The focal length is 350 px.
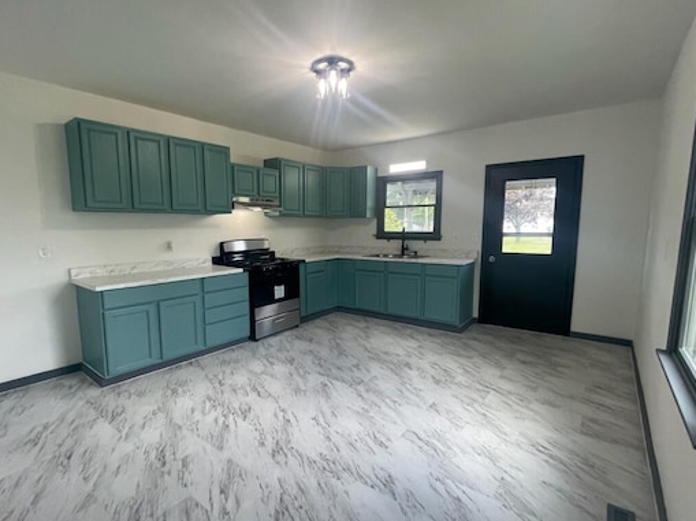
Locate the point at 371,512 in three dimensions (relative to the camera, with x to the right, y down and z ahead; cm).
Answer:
(11, 126, 173)

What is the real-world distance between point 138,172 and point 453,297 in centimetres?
380

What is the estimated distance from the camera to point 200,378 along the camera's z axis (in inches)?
125

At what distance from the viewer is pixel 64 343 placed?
3177 mm

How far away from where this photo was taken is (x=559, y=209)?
14.2 feet

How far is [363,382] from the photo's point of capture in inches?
125

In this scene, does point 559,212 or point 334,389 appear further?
point 559,212

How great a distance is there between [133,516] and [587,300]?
473 centimetres

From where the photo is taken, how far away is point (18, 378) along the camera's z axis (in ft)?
9.51

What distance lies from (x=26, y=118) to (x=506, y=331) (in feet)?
18.1

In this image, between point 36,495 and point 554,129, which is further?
point 554,129

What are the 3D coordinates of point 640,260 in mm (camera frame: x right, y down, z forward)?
(3152, 6, 3961)

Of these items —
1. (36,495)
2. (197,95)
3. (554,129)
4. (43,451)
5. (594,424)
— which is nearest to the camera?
(36,495)

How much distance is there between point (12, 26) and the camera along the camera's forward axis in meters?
2.12

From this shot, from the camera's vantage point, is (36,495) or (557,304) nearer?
(36,495)

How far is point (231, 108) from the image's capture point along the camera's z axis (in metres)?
3.74

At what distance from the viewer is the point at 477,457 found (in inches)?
85.2

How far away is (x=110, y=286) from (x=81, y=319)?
0.71 m

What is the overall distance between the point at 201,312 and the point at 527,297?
395 centimetres

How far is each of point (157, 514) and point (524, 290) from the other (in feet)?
14.5

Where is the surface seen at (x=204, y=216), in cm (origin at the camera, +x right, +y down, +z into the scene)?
(-179, -54, 424)

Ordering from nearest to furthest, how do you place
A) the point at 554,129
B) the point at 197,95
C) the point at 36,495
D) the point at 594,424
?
the point at 36,495, the point at 594,424, the point at 197,95, the point at 554,129

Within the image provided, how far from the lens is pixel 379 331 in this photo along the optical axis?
4627 millimetres
